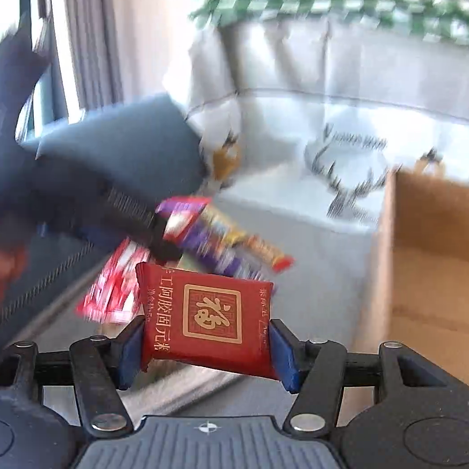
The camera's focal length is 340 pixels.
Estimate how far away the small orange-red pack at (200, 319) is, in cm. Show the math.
Physical size ≈ 4.5 cm
Endpoints: (145, 315), (268, 325)
Size in the image = √((268 - 145)² + (325 - 315)²) = 123 px
Depth = focal length × physical size / size in the image = 340 × 4.5 / 123 = 12.4 cm
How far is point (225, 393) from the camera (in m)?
0.275
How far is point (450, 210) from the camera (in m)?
0.336
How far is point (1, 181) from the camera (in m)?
0.137
